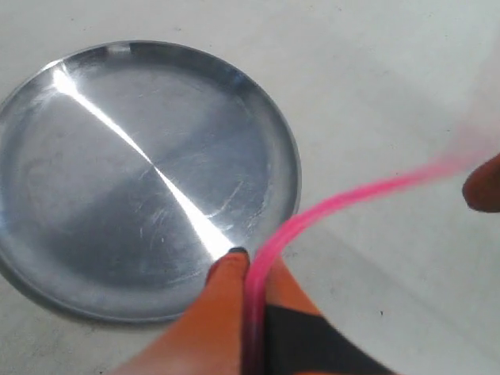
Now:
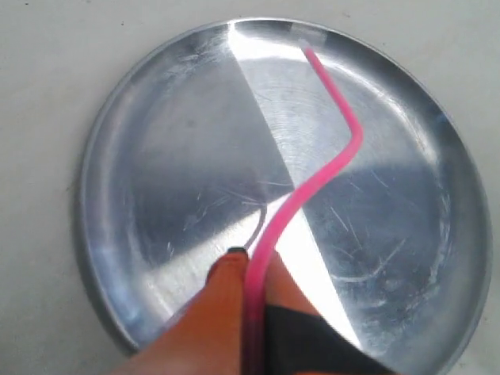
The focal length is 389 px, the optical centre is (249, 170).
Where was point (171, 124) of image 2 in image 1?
[45, 141]
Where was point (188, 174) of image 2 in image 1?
[66, 173]
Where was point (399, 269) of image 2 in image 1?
[240, 201]
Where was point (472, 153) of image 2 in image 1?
[288, 110]
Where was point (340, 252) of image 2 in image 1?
[194, 201]
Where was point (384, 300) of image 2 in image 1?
[232, 225]
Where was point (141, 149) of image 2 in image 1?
[24, 164]
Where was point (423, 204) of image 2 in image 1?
[253, 154]
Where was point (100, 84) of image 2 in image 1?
out of view
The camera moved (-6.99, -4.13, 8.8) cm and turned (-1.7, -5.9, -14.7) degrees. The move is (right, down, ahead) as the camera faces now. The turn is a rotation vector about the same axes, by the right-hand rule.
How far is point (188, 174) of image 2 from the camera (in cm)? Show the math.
Same point in image 1: (66, 173)
Lens distortion: small
With the camera's turn undone = (66, 173) rotated by (1.7, 5.9, 14.7) degrees = (119, 122)
Disparity in x = 119 - 188 = -69 px
Pixels from centre = 119 - 249 = -130 px
Depth = (focal length × move right - pixels from centre × move ahead) / disparity = (389 × (-6.99) - (-130) × 8.8) / (-69) = (-2719.11 - (-1144)) / (-69) = -1575.11 / (-69) = 22.8 cm
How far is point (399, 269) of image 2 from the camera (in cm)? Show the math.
Same point in image 1: (240, 201)
Lens distortion: small
With the camera's turn undone = (240, 201) rotated by (1.7, 5.9, 14.7) degrees = (274, 191)
Disparity in x = 274 - 399 = -125 px
Pixels from centre = 274 - 249 = 25 px
Depth = (focal length × move right - pixels from centre × move ahead) / disparity = (389 × (-6.99) - 25 × 8.8) / (-125) = (-2719.11 - 220) / (-125) = -2939.11 / (-125) = 23.5 cm
